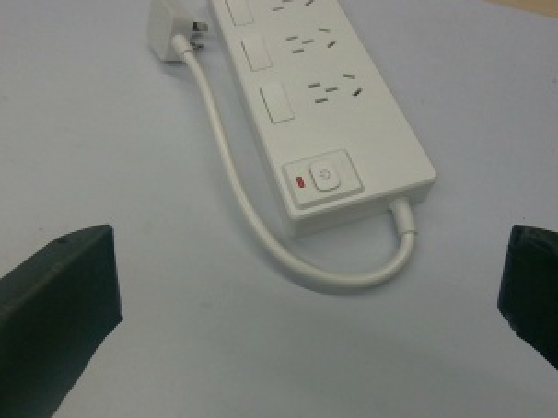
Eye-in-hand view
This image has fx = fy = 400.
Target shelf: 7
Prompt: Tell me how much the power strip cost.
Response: The photo doesn't show what the power strip cost, so I can't tell.

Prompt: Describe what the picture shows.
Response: A white power strip with its cord and plug lies on a pale surface, with dark gripper fingers at the left and right edges.

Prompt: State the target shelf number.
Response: Shelf 7

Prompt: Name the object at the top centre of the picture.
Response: A white power strip

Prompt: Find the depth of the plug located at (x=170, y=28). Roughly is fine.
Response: 262 millimetres

